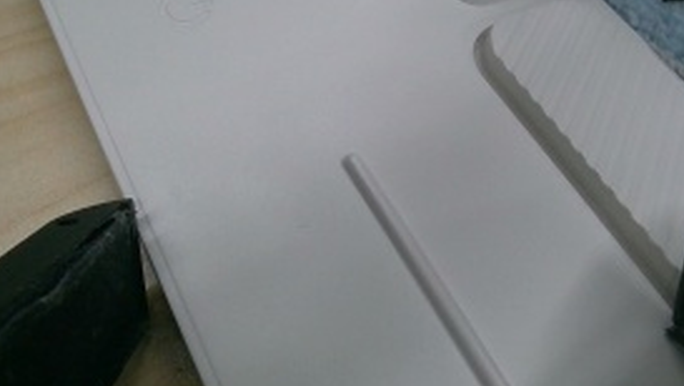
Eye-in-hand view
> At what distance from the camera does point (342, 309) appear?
Approximately 8.2 centimetres.
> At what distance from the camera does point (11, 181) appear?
Approximately 10.7 centimetres.
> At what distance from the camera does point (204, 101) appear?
Approximately 9.7 centimetres.
